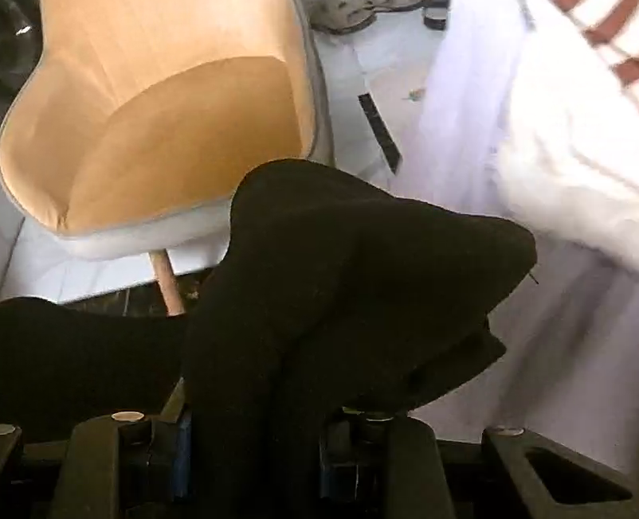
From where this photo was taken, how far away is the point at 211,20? The depth is 1.031 m.
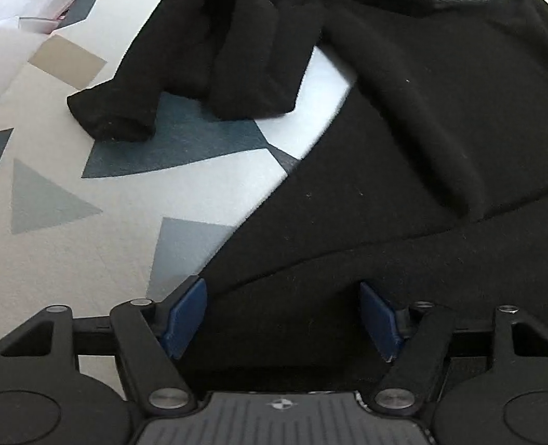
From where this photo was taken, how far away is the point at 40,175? The depth is 0.197 m.
